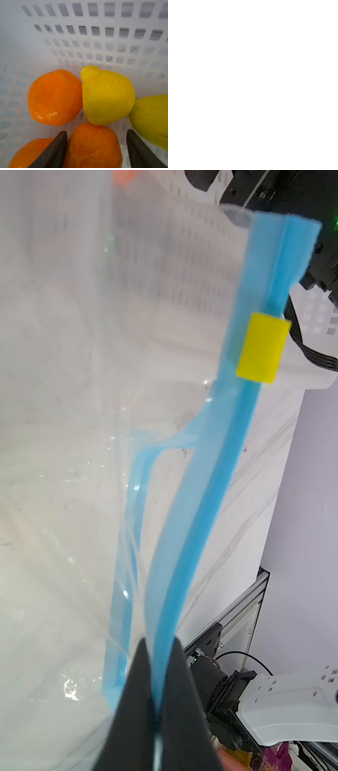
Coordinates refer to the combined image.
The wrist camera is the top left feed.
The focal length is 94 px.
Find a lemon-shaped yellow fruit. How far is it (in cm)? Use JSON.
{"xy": [107, 95], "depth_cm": 8.0}
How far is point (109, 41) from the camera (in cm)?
7.7
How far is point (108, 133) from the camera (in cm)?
8.6
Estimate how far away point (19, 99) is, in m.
0.107
